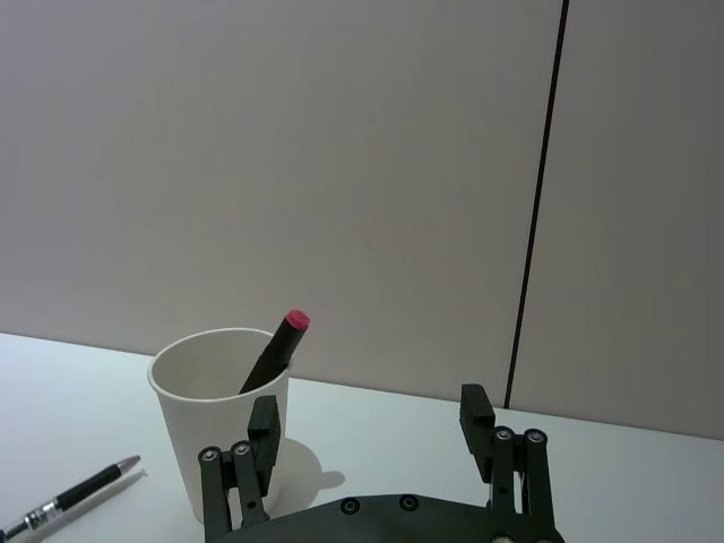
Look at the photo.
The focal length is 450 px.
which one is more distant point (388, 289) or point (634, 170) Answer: Point (388, 289).
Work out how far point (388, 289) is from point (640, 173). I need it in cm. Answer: Around 21.7cm.
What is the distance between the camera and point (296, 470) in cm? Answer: Around 34.7cm.
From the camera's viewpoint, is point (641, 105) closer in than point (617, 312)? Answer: Yep.
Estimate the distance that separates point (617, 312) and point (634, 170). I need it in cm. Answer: Around 11.5cm.
